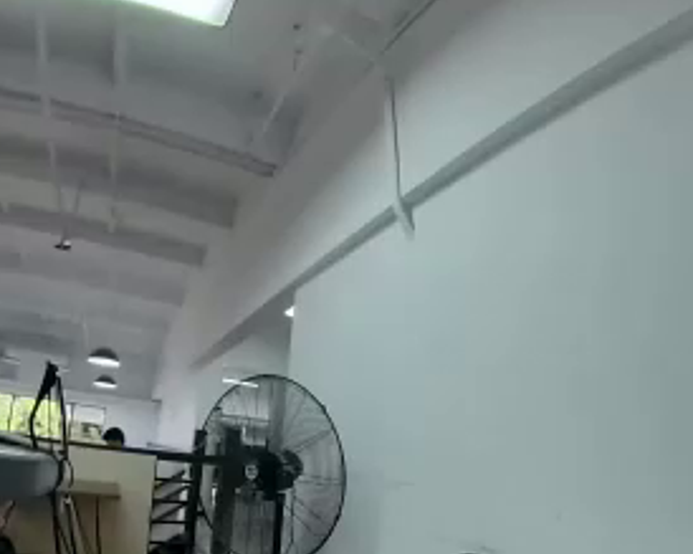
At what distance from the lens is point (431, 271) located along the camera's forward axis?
4.920 feet

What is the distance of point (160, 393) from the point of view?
15.395 ft

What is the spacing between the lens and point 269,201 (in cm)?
327.9

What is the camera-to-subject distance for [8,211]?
3.706 m

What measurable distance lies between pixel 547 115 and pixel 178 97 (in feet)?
8.426

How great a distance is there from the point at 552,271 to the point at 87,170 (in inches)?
163.26

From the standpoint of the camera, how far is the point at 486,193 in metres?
1.375

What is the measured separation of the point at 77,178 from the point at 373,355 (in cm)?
367.0

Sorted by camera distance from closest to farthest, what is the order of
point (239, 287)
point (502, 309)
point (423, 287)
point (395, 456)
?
point (502, 309) < point (395, 456) < point (423, 287) < point (239, 287)

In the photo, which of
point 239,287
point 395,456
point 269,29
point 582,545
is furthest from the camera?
point 239,287

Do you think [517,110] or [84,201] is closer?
[517,110]

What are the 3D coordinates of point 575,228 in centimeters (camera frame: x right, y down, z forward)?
(63.9, -15.4, 105.4)

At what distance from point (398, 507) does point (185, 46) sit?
9.617 feet

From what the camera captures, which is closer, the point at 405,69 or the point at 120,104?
the point at 405,69

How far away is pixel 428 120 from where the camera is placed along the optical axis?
66.37 inches

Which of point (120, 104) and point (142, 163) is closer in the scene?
point (120, 104)

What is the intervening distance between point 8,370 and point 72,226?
2850mm

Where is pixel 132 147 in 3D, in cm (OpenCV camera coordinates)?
(-191.9, -129.8, 325.3)

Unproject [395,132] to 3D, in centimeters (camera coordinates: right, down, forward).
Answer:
(24.5, -69.4, 188.7)

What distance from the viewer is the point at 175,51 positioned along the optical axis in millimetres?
2385

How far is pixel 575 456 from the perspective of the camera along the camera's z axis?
0.828 meters

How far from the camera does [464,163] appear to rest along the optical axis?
1483mm

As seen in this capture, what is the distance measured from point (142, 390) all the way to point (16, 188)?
10.757 ft
